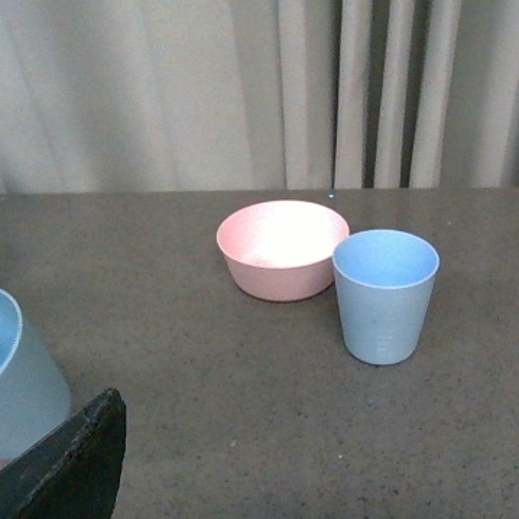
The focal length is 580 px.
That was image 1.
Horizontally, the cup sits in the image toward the right.
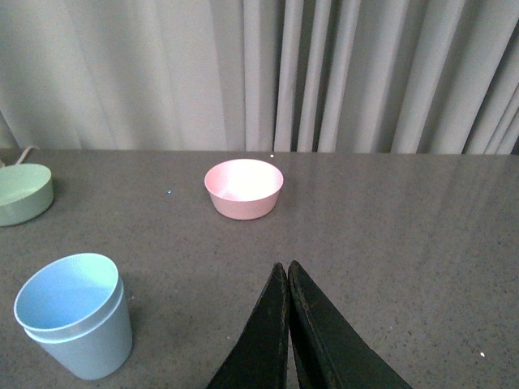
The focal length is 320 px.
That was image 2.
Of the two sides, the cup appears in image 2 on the left.
